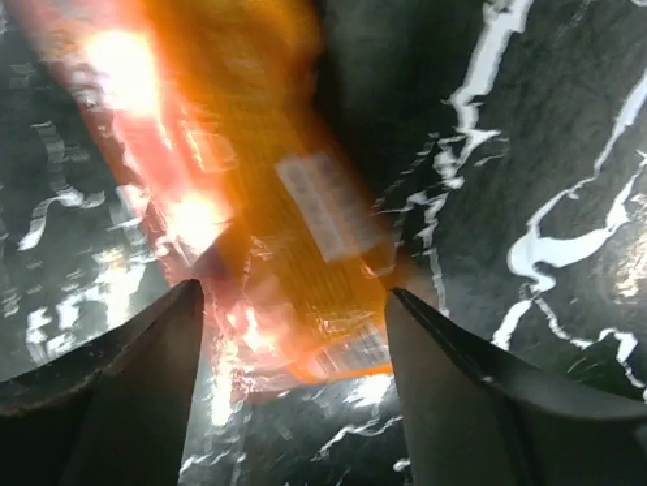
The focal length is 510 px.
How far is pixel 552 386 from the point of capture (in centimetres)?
8.0

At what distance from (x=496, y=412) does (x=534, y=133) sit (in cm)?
8.6

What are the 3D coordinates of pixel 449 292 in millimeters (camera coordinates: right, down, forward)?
(39, 15, 160)

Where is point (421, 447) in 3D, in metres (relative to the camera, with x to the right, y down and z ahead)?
(0.020, 0.043, 0.108)

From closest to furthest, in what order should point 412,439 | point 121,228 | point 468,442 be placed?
point 468,442
point 412,439
point 121,228

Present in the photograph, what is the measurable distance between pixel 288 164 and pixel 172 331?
0.168 feet

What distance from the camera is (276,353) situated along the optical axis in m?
0.16

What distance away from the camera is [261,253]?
14.2 cm

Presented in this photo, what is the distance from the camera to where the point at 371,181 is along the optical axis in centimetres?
14.8

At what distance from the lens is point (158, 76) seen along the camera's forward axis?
0.405 ft

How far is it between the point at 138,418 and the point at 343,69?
9.7cm

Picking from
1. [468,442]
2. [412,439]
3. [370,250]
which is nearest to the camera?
[468,442]

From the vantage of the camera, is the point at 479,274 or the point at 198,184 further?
the point at 479,274

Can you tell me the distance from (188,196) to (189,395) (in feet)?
0.17

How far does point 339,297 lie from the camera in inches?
5.87

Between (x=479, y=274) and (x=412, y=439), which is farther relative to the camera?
(x=479, y=274)

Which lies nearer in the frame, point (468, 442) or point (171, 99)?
point (468, 442)

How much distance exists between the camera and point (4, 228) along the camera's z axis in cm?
19.7

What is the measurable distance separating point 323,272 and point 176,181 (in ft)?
0.16

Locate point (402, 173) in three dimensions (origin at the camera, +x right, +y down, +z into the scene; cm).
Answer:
(2.2, -1.9, 14.5)

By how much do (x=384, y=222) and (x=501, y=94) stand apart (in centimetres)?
4.8

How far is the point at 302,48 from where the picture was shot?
127 millimetres

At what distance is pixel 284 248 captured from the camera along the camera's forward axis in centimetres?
14.2
